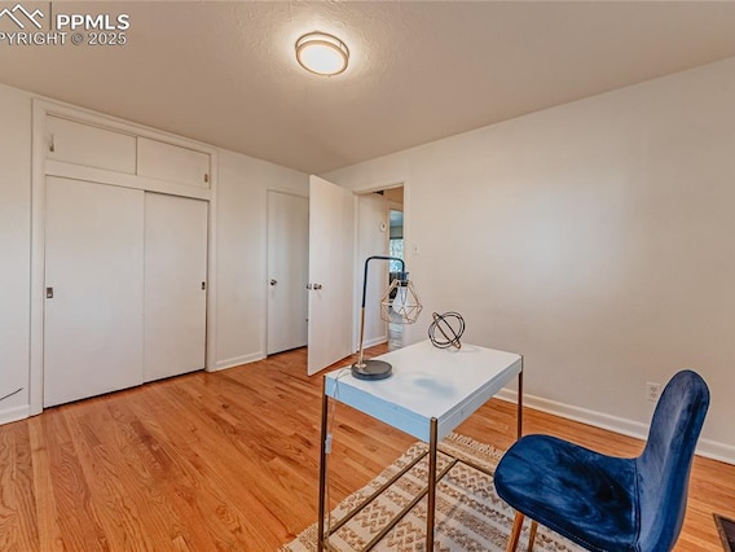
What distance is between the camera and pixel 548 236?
2289 mm

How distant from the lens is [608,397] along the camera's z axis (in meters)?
2.04

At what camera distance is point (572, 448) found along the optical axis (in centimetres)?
110

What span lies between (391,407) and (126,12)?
2.21m

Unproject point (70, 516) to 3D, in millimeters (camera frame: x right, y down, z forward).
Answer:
(-1321, 1073, 1440)

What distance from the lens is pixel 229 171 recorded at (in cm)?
342

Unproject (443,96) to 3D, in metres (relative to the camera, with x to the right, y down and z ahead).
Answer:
(0.55, -1.29, 2.19)

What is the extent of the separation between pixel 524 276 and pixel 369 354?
2.09 meters

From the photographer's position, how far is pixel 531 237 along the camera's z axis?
237 centimetres

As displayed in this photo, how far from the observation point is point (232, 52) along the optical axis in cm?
181

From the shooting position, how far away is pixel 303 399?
2616 mm

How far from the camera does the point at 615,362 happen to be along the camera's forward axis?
2.02 m

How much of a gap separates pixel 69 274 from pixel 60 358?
661 mm

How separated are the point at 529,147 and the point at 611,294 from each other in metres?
1.26

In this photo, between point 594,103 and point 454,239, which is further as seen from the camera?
point 454,239

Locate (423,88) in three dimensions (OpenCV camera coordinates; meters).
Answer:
(0.40, -1.29, 2.10)

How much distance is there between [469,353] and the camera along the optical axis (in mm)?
1579

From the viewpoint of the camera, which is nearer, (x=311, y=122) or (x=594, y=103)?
(x=594, y=103)

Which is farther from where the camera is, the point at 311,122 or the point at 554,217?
the point at 311,122

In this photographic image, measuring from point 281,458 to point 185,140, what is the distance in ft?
9.79

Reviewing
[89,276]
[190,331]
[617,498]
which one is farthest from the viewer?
[190,331]

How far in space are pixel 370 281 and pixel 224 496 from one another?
9.69 feet

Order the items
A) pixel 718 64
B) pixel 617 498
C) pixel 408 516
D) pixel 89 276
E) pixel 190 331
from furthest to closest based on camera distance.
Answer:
pixel 190 331 > pixel 89 276 > pixel 718 64 > pixel 408 516 > pixel 617 498
